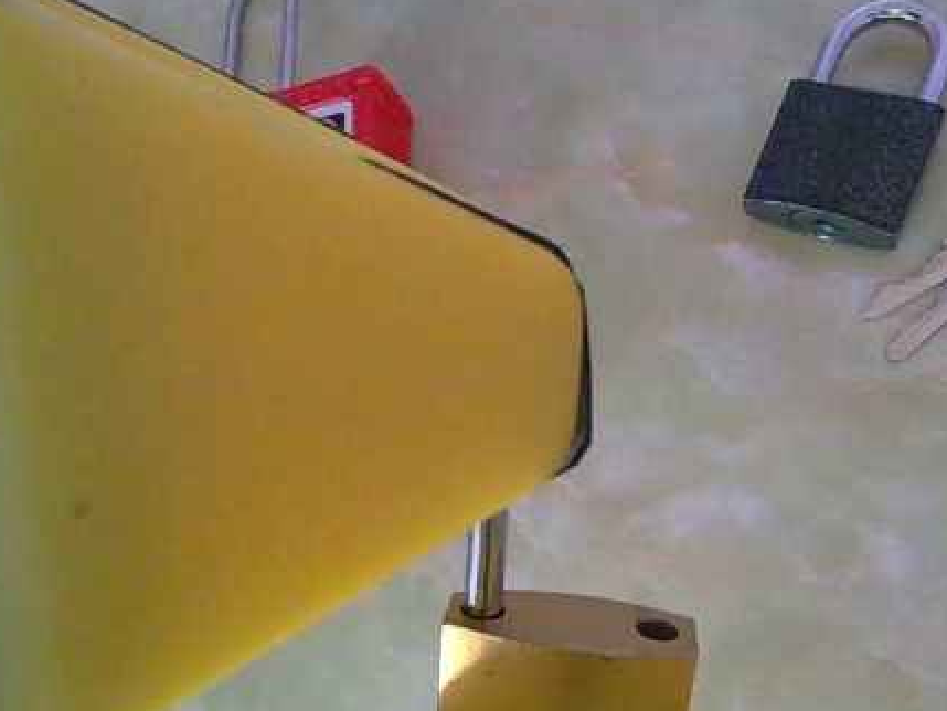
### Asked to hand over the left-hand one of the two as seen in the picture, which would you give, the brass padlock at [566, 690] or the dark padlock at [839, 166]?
the brass padlock

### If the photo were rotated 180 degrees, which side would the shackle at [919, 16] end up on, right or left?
left

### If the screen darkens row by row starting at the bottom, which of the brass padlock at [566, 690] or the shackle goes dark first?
the brass padlock

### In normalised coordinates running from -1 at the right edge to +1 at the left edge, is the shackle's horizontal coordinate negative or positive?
negative

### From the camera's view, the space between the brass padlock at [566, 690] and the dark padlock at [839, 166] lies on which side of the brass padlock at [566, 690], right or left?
right

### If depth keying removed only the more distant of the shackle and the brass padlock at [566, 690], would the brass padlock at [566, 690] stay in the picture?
yes

